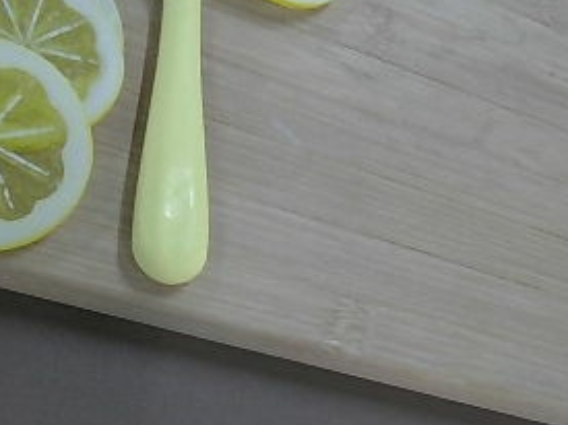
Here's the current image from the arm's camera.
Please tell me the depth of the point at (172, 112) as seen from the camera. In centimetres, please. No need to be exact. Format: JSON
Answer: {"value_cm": 28}
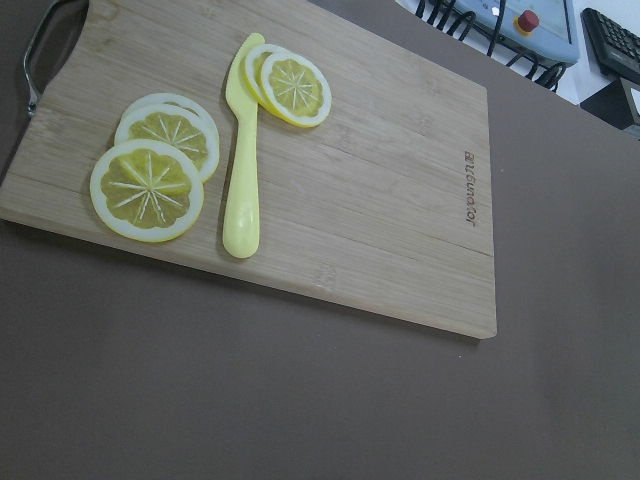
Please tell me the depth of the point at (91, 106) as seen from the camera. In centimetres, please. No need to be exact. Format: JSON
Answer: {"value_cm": 27}
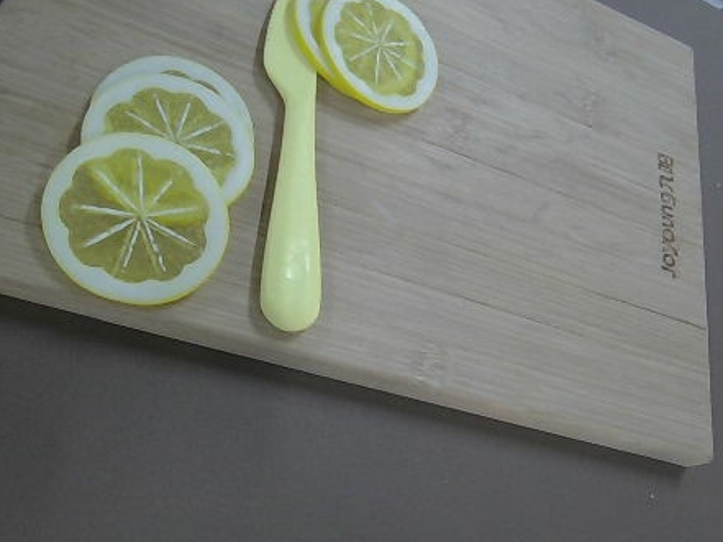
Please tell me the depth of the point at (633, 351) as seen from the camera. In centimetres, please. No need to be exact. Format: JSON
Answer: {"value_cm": 33}
